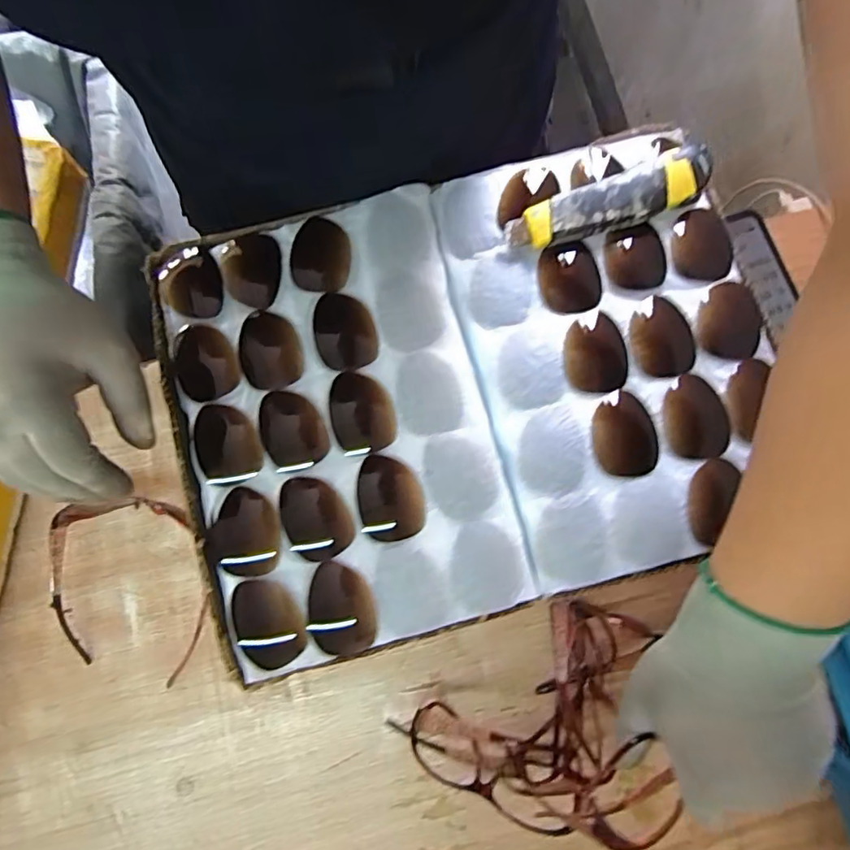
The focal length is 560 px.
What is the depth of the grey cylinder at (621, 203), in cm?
40.7
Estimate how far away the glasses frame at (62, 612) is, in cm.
47.6
